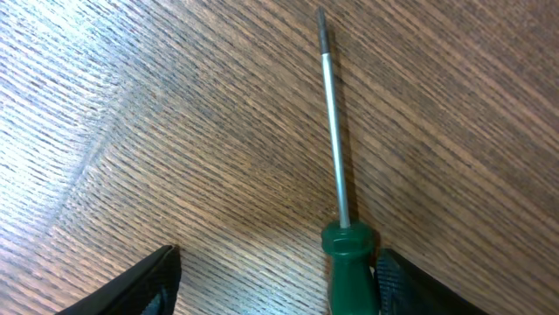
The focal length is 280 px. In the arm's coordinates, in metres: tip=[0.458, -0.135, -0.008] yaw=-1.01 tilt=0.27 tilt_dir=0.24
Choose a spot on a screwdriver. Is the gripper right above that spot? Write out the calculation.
Screwdriver: pixel (348, 241)
Spot straight below the gripper: (275, 253)
Gap right in the image ≈ 0.023 m
Gap up in the image ≈ 0.008 m
Image right, in the arm's axes = (cos(yaw), sin(yaw)) = (cos(-1.01), sin(-1.01)) = (0.532, -0.847)
Image up, in the arm's axes = (-sin(yaw), cos(yaw)) = (0.847, 0.532)
Move = gap right × image right + gap up × image up = 0.023 × (0.532, -0.847) + 0.008 × (0.847, 0.532) = (0.019, -0.015) m
New position = tip + move = (0.458, -0.135) + (0.019, -0.015) = (0.477, -0.150) m
Distance to move = √(0.019² + (-0.015)²) = 0.024 m
Lined up (within 0.02 m)? 0.024 ≥ 0.02, so no
